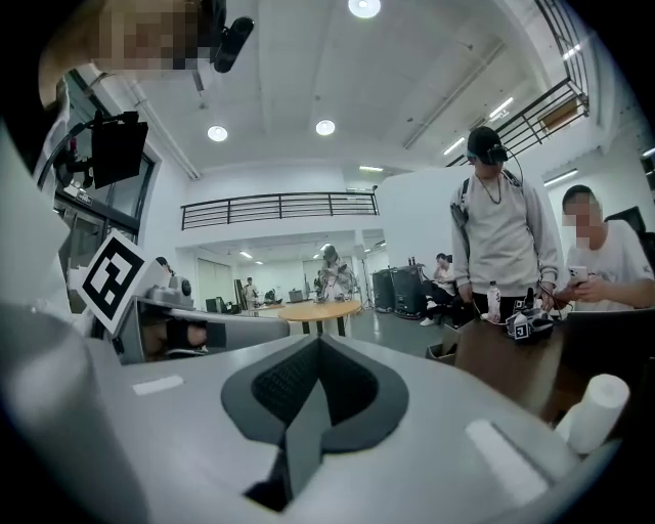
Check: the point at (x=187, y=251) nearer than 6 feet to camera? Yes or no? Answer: no
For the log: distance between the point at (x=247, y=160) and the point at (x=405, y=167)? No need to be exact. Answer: 19 feet
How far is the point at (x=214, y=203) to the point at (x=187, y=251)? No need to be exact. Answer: 7 feet
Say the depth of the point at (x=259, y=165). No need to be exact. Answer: 15 feet
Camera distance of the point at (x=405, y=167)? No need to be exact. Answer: 17 feet
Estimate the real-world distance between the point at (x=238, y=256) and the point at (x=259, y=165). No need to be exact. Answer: 11 feet
